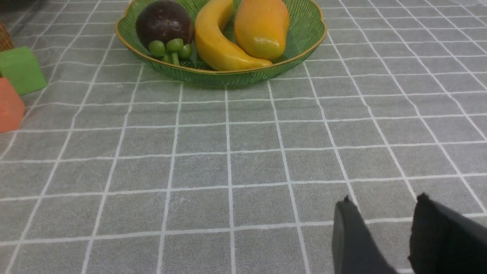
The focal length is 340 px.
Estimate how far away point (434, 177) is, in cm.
28.2
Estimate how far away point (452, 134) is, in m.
0.321
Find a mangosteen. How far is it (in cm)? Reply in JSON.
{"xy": [164, 25], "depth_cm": 36.7}
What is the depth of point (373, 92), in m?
0.370
